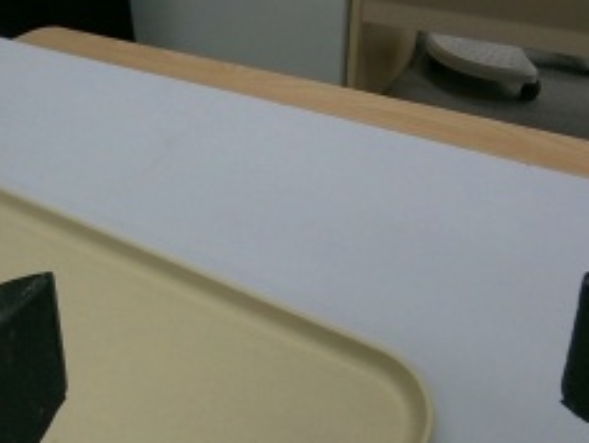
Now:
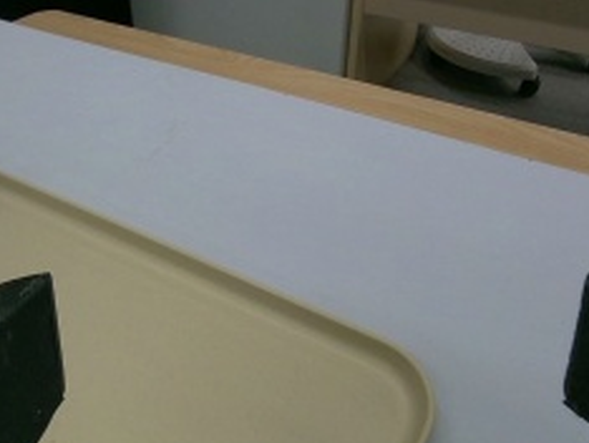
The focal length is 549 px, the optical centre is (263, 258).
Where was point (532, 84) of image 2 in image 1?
[532, 88]
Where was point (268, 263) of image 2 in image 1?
[265, 272]
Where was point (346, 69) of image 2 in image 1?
[345, 78]
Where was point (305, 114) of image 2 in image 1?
[302, 124]
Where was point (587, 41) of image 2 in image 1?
[587, 44]
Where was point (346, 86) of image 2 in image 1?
[344, 96]
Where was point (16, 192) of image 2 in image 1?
[15, 207]
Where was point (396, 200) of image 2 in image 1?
[393, 207]
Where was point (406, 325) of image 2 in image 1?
[404, 333]
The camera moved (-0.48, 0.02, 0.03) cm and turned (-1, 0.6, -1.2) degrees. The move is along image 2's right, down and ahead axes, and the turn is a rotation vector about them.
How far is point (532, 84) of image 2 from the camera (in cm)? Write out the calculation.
Match in image 1: (532, 88)
Lens distortion: small
With the camera's turn undone = (532, 88) rotated by (1, -0.6, 1.2) degrees = (530, 84)
Shift in x = 530 − 532 = -2 px, too small to triangulate
Depth by eye ≈ 165.4 cm
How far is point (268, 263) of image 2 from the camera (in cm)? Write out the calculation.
Match in image 1: (265, 272)
Lens distortion: small
With the camera's turn undone = (265, 272) rotated by (1, -0.6, 1.2) degrees = (259, 262)
Shift in x = 259 − 268 = -9 px, too small to triangulate
Depth by eye ≈ 30.9 cm
